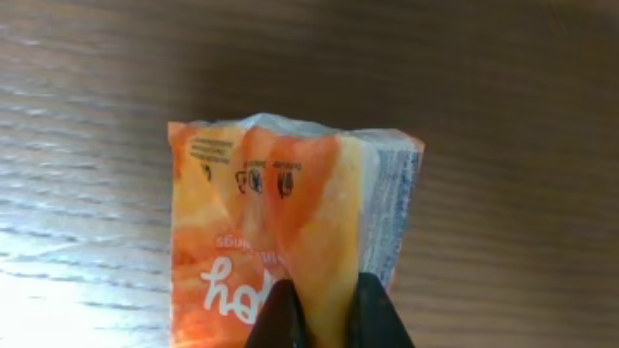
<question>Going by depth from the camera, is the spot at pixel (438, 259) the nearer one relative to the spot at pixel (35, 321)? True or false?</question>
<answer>false</answer>
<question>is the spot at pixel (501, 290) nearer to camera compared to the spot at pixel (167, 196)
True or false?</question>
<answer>false</answer>
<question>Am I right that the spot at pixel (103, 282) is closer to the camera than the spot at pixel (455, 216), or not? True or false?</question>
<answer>true</answer>
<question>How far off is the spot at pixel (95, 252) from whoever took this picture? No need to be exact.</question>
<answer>In this image, the depth of the spot at pixel (95, 252) is roughly 138 millimeters.</answer>
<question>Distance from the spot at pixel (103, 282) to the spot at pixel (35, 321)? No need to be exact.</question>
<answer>The estimated distance from the spot at pixel (103, 282) to the spot at pixel (35, 321) is 18 millimeters.</answer>
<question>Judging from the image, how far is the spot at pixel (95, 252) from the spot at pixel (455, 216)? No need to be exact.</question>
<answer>A string stretched from the spot at pixel (95, 252) to the spot at pixel (455, 216) would measure 98 millimeters.</answer>
